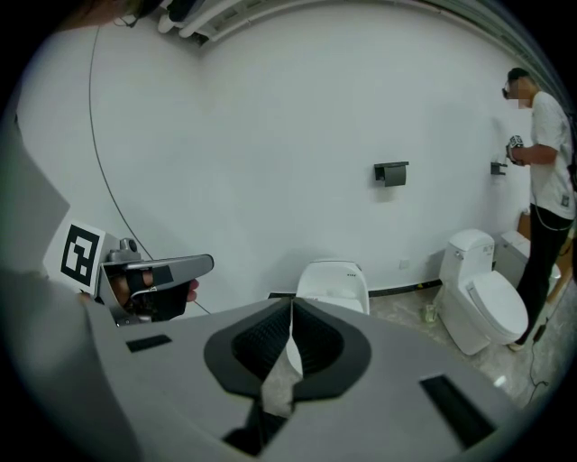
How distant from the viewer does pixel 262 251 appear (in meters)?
1.16

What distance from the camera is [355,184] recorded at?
0.78 metres

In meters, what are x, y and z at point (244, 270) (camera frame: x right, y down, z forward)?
(-0.383, 0.318, 1.060)

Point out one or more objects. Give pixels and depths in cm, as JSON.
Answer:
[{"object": "toilet", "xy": [332, 285], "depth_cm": 74.5}]

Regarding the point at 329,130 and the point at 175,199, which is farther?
the point at 329,130

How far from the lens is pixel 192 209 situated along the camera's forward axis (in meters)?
0.68

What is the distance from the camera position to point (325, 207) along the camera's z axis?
2.903 ft

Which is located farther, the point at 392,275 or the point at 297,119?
the point at 392,275

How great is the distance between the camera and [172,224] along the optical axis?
22.00 inches

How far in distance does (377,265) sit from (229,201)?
1265 mm

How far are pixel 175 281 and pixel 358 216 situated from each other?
3.096 feet

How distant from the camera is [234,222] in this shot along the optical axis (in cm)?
103.9

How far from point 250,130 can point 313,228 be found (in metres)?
0.82

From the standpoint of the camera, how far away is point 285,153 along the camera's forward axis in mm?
808

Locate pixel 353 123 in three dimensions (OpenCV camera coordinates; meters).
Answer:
(0.364, -0.635, 0.637)

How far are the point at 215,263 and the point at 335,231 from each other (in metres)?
0.83

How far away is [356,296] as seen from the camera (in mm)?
667

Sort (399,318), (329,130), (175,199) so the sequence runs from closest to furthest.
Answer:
(175,199) → (329,130) → (399,318)
